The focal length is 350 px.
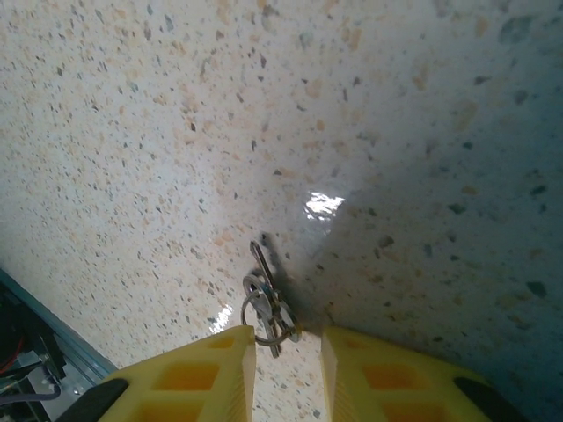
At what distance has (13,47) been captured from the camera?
147 millimetres

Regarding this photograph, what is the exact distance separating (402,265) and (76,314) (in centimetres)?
26.6

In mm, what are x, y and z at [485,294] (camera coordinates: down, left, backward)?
(14, -36, -61)

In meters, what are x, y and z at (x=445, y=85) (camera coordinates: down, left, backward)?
(-0.020, -0.025, -0.053)

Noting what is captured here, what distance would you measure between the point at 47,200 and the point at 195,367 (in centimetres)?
17.6

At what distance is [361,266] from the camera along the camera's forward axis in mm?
76

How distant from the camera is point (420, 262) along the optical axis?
2.63 inches

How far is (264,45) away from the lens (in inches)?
2.77

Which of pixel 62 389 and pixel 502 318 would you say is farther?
pixel 62 389

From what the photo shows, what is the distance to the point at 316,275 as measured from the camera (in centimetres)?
8.6

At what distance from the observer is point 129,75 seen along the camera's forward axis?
0.338 feet

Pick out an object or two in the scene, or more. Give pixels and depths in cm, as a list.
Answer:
- key (266,303): 9.6 cm

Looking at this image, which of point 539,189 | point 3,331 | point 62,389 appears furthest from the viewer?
point 62,389

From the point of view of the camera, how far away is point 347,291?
81 millimetres

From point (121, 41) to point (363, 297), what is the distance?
0.097 metres

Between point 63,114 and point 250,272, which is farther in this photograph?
point 63,114

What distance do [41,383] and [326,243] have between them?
51.7 cm

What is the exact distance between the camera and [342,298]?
8.3cm
